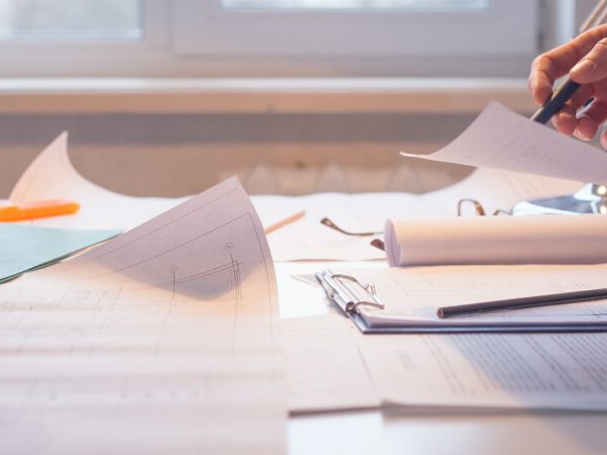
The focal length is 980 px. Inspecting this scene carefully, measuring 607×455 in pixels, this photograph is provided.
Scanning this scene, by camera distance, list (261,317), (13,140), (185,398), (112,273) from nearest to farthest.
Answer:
(185,398) < (261,317) < (112,273) < (13,140)

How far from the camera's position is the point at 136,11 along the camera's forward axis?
2.23m

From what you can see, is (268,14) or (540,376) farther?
(268,14)

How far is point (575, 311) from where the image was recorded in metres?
0.75

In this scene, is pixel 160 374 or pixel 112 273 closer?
pixel 160 374

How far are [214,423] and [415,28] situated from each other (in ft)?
6.06

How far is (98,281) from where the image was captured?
831mm

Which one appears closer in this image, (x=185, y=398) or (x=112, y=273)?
(x=185, y=398)

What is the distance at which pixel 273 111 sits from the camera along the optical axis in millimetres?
1991

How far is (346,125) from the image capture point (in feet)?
6.79

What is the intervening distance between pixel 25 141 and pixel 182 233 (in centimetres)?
127

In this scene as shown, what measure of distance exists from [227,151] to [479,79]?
59 centimetres

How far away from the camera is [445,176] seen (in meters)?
2.07

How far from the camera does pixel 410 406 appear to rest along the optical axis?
0.55m

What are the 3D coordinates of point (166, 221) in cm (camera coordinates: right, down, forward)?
(-12, -1, 86)

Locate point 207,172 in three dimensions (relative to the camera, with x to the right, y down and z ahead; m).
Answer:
(-0.20, -0.12, 2.06)

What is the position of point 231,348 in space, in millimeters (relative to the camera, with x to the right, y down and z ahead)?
(-47, 78, 631)

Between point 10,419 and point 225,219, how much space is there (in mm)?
382

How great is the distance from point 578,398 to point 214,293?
0.32 metres

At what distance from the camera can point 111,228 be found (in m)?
1.13

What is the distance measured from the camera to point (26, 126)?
6.59ft

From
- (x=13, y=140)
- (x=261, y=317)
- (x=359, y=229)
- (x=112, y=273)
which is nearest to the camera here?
(x=261, y=317)

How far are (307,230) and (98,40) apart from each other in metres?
1.24
